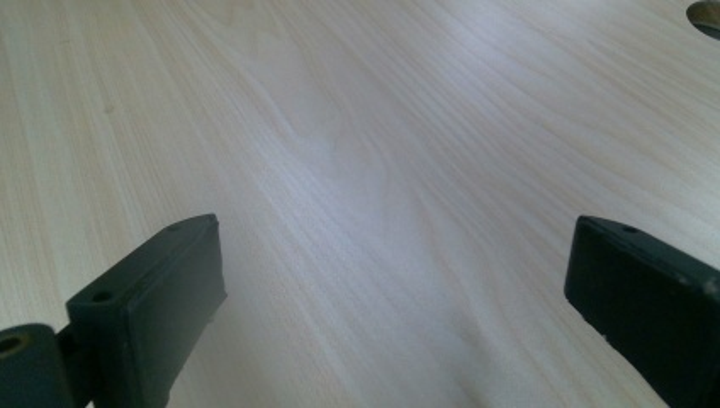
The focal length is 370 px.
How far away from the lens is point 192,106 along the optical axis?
206mm

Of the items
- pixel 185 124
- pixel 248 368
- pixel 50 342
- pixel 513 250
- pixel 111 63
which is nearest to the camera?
pixel 50 342

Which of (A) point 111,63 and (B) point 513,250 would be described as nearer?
(B) point 513,250

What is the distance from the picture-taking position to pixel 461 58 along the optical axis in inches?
8.81

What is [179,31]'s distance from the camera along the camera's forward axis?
0.793ft

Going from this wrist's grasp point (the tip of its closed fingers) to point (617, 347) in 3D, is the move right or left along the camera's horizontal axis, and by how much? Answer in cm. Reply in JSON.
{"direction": "right", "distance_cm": 4.9}

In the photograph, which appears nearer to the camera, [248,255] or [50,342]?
[50,342]

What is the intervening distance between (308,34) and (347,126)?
0.272 feet

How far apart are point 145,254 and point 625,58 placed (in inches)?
10.72

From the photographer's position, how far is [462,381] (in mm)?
134

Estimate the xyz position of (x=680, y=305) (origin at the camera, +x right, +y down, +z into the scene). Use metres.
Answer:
(0.059, 0.019, 0.067)

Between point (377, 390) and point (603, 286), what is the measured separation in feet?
0.279

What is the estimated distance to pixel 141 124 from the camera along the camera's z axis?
0.200m

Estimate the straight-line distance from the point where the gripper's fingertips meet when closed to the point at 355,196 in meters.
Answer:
0.064

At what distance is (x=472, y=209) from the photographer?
17.1cm

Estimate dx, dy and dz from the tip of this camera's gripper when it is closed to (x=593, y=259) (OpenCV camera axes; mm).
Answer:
(46, 7, -26)

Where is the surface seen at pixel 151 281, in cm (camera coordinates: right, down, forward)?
(-3.7, 1.4, 6.5)

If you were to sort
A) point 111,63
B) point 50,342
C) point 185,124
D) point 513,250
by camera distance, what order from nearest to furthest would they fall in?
point 50,342 < point 513,250 < point 185,124 < point 111,63

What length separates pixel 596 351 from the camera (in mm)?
139

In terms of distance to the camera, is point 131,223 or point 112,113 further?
point 112,113

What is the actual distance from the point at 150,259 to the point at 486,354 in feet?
0.397

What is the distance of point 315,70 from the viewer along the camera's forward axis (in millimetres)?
220

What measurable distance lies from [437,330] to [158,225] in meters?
0.131

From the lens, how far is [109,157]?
18.9 centimetres

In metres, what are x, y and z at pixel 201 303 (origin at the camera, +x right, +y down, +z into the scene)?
(-0.035, 0.022, 0.082)

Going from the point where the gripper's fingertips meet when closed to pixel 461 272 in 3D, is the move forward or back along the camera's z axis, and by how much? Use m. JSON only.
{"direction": "forward", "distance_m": 0.043}

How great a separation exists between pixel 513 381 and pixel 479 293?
0.034m
